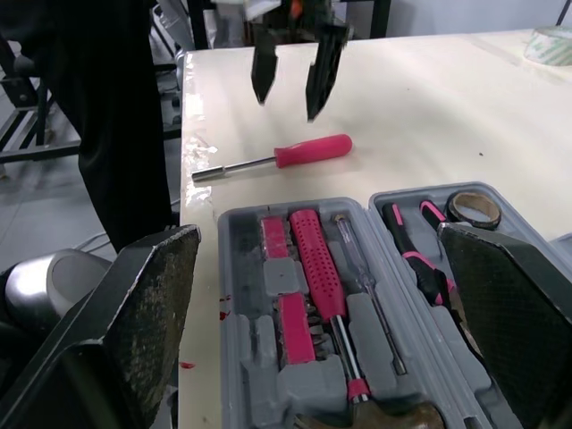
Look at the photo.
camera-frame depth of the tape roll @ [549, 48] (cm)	57
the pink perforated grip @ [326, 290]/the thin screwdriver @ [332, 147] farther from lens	thin screwdriver
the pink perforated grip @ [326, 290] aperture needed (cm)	2
